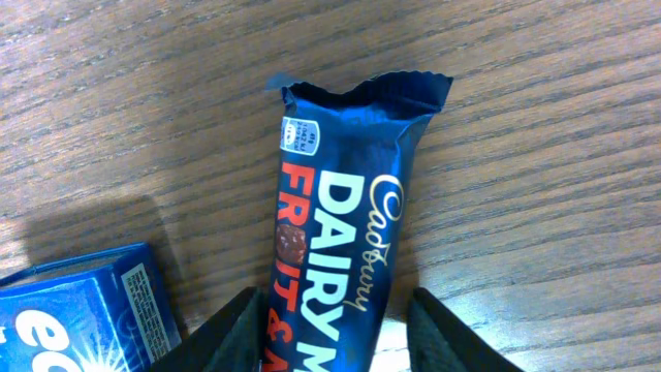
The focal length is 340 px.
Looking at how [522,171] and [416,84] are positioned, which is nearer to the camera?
[416,84]

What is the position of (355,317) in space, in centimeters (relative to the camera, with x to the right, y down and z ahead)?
(0.5, 3.0, 7.5)

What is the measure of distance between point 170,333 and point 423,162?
0.08 meters

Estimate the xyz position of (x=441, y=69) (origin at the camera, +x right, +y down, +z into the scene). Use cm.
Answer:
(2.8, -3.0, 8.6)

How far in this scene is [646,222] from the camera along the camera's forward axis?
0.09m

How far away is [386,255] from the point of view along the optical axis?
0.243ft

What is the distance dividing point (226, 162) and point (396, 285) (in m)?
0.06

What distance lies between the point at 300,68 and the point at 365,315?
6.3 centimetres

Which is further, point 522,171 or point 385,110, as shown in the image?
point 522,171

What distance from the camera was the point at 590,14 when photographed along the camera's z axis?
3.26 inches

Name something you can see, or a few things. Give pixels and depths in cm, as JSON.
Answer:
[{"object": "Cadbury bar", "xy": [346, 196], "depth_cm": 7.1}, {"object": "blue carton", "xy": [83, 309], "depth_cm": 7.5}, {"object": "table", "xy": [537, 124], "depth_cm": 8.8}]

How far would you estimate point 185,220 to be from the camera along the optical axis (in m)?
0.10

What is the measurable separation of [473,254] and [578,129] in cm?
4.3

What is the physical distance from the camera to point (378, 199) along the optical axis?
0.233ft

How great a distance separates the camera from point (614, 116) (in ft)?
0.29

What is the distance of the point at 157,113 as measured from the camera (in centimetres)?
9.0

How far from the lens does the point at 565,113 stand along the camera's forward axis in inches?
3.44
